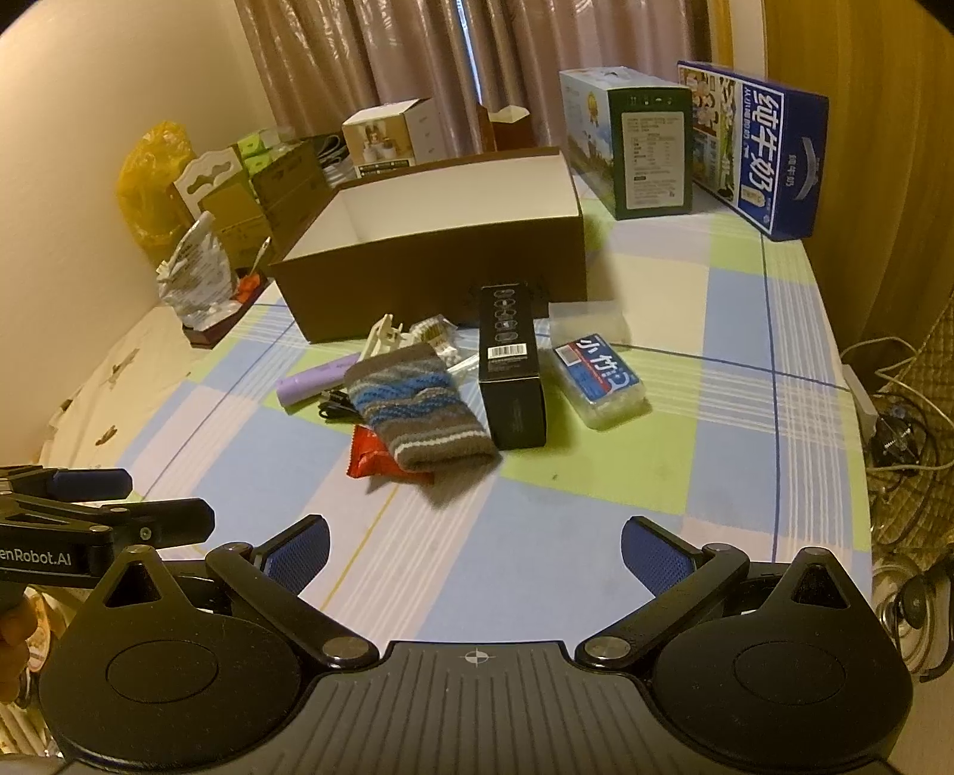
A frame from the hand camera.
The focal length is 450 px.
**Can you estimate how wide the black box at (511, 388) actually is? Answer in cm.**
about 4.3 cm

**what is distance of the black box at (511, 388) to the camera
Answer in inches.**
about 12.5 in

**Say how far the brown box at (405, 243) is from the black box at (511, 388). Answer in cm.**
about 20.4 cm

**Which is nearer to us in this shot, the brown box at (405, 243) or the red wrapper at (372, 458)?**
the red wrapper

